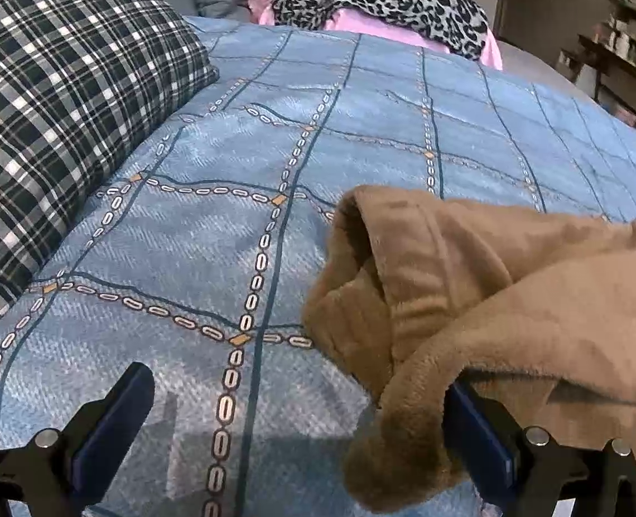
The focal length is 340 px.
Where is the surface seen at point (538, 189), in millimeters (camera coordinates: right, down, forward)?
(264, -83, 342)

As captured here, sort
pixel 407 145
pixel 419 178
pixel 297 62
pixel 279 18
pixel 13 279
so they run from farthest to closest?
pixel 279 18, pixel 297 62, pixel 407 145, pixel 419 178, pixel 13 279

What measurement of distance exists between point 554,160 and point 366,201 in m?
0.41

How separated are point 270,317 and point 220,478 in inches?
3.85

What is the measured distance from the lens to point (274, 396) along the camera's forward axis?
0.471 feet

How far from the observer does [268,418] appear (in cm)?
13.6

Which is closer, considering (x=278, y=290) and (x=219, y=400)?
(x=219, y=400)

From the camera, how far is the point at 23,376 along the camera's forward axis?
0.12m

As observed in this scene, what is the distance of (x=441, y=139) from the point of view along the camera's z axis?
379mm

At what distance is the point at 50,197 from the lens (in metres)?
0.19

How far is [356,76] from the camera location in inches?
19.61

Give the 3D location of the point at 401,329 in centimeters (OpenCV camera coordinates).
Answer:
(3.9, 3.2, 15.2)

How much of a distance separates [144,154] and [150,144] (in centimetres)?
2.2

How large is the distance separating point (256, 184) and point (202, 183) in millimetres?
46

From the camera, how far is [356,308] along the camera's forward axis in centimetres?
15.9

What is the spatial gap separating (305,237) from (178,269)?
0.294 ft

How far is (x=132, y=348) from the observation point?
0.14m

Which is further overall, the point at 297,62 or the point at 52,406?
the point at 297,62

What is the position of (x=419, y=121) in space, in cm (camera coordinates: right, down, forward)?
(13.3, -17.6, 40.5)

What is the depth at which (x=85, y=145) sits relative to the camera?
22.5 cm

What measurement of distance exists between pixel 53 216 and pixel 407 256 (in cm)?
24.1

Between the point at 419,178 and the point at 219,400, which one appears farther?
the point at 419,178

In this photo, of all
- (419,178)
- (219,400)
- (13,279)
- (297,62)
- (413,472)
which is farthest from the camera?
(297,62)
